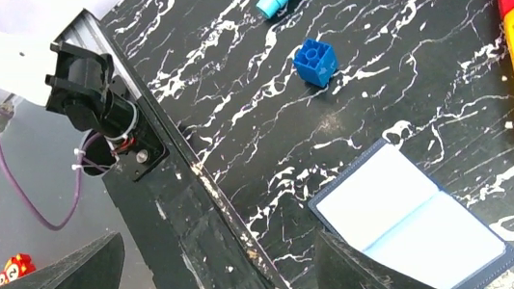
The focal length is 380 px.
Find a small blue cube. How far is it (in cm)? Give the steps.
Location: (315, 63)
Endpoints: (306, 81), (325, 43)
Size in the image = √((325 − 306)² + (81 − 43)²) = 42 px
True size ≈ 4.6 cm
Distance from the camera = focal length × true size ÷ size in the image = 380 × 4.6 ÷ 42 = 41.6 cm
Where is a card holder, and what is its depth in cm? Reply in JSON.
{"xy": [387, 209], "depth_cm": 36.1}
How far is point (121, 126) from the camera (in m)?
0.537
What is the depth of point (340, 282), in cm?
11.6
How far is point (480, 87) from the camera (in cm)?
36.3
